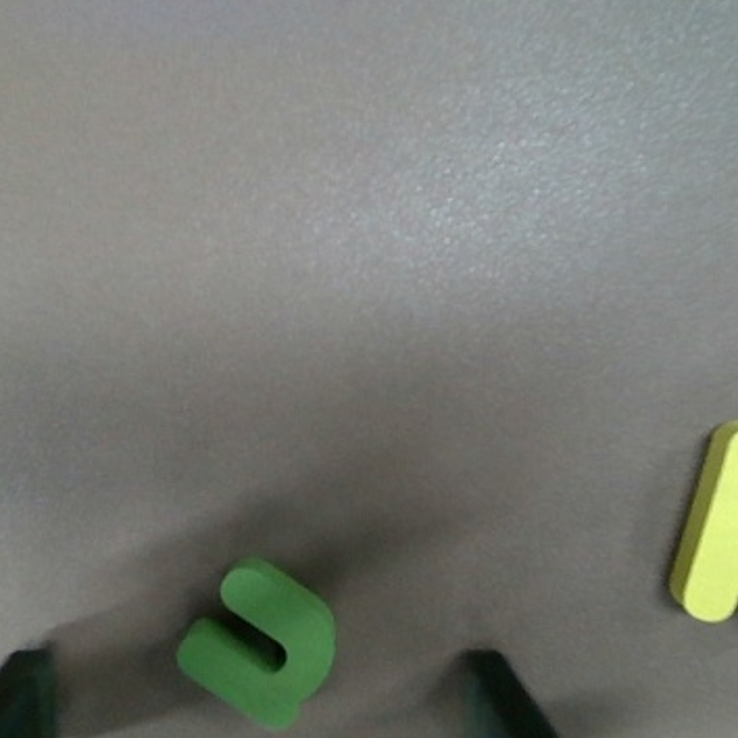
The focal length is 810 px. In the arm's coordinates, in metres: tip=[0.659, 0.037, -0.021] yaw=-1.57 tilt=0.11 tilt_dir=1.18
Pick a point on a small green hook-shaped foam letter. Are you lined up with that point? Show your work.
Small green hook-shaped foam letter: pixel (263, 686)
Spot straight below the gripper: (259, 670)
Error right in the image ≈ 0.004 m
Error up in the image ≈ 0.006 m
Image right, in the arm's axes = (cos(yaw), sin(yaw)) = (cos(-1.57), sin(-1.57)) = (0.001, -1.000)
Image up, in the arm's axes = (-sin(yaw), cos(yaw)) = (1.000, 0.001)
Move = error right × image right + error up × image up = 0.004 × (0.001, -1.000) + 0.006 × (1.000, 0.001) = (0.006, -0.004) m
Goal = tip + move = (0.659, 0.037) + (0.006, -0.004) = (0.665, 0.033) m
Distance to move = √(0.006² + (-0.004)²) = 0.007 m
Lined up (within 0.02 m)? 0.007 < 0.02, so yes
